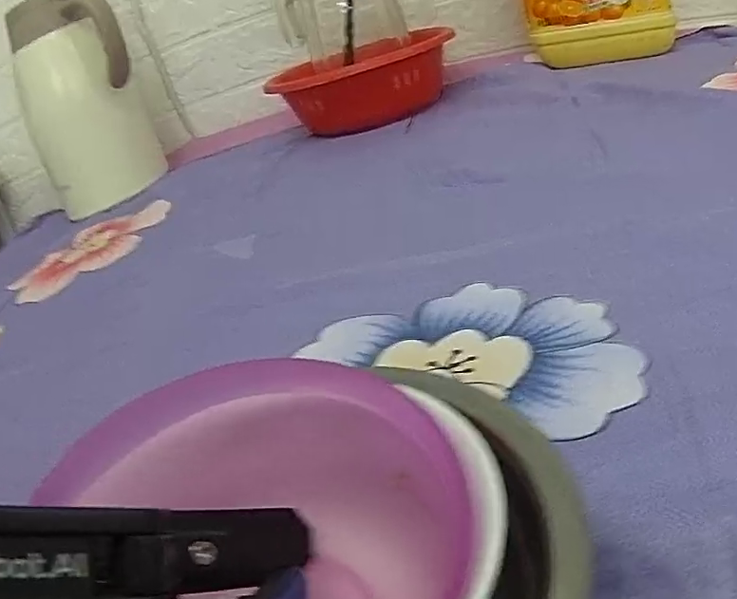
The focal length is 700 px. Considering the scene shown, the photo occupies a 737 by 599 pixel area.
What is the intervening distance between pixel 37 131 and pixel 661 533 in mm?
729

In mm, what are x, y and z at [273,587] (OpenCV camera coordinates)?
(-17, 49, 115)

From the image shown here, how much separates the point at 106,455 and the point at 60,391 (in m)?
0.237

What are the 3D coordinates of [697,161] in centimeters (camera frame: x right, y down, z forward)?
(17.5, -8.0, 35.0)

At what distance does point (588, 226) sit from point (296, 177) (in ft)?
0.918

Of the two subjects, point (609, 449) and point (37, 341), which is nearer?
point (609, 449)

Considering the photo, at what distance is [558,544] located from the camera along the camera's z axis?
10.3cm

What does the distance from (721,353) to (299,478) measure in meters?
0.148

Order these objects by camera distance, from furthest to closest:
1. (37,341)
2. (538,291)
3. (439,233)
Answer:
(37,341) → (439,233) → (538,291)

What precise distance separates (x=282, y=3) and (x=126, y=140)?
9.11 inches

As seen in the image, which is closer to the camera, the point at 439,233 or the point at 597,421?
the point at 597,421

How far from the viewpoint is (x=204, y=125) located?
814 millimetres

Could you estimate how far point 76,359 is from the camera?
1.245 feet

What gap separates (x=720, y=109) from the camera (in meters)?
0.412

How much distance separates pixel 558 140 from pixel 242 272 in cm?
21.5

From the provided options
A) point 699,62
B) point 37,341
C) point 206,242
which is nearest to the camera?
point 37,341

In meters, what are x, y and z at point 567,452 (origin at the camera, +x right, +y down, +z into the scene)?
(0.058, 0.044, 0.197)

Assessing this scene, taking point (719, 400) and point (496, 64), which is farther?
point (496, 64)

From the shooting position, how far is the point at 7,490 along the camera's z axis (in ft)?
0.921

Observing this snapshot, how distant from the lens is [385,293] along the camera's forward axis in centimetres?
32.3

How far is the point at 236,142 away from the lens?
75.4 centimetres

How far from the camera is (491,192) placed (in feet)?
1.295

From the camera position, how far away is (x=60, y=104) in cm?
67.3
